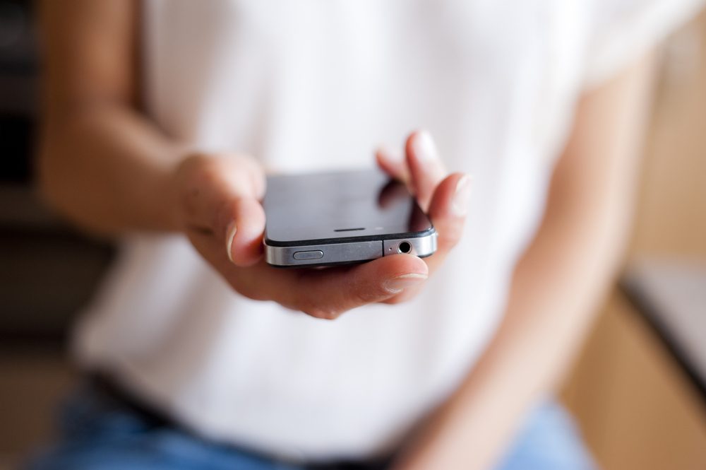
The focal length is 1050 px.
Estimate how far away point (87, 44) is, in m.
0.516
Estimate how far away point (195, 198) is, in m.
0.363
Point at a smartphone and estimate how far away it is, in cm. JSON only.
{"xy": [342, 219], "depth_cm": 37.9}
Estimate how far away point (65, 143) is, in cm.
51.3
